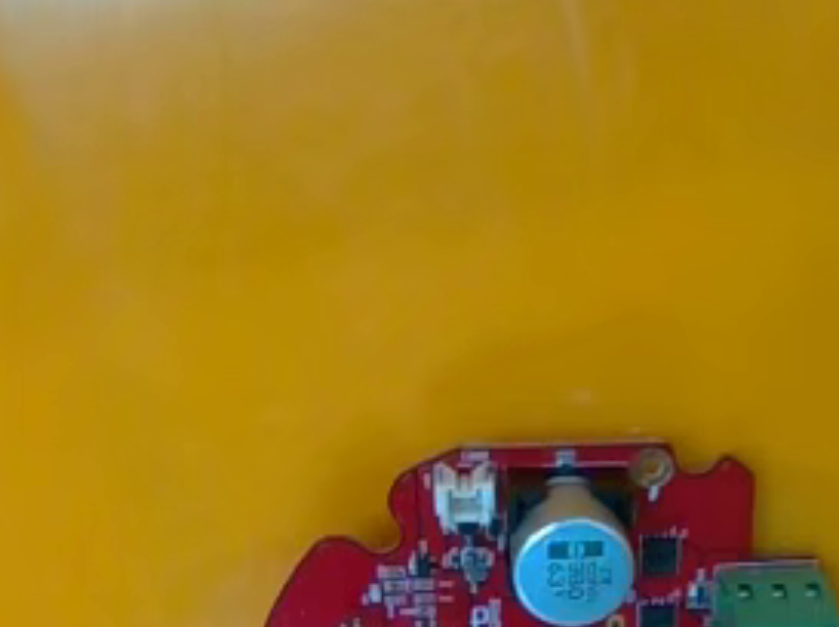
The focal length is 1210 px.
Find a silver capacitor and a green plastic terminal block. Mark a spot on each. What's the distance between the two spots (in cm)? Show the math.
Silver capacitor: pixel (567, 557), depth ≈ 15.6 cm
Green plastic terminal block: pixel (751, 613), depth ≈ 16.8 cm
Difference across the image ≈ 2.7 cm
Depth difference = 16.8 − 15.6 = 1.2 cm
Total distance = √(difference across the image² + depth difference²) = √(2.7² + 1.2²) = 3.0 cm
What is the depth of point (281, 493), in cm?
18.2
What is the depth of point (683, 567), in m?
0.18
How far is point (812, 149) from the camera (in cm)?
15.8
